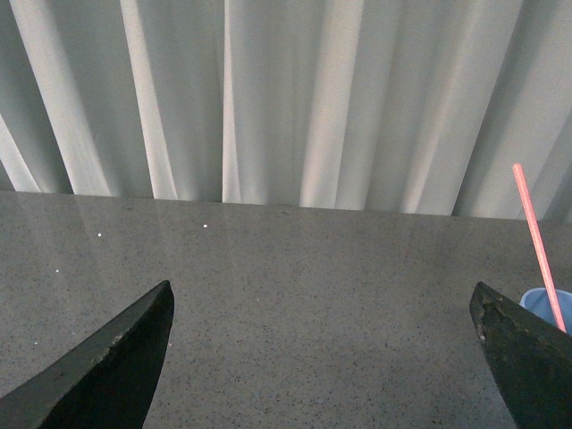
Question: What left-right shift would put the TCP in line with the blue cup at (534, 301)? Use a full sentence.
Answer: Lining my fingers up with the blue cup at (534, 301) takes a sideways move of 9.5 inches to the right.

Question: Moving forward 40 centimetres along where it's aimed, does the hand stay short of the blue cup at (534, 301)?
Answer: no

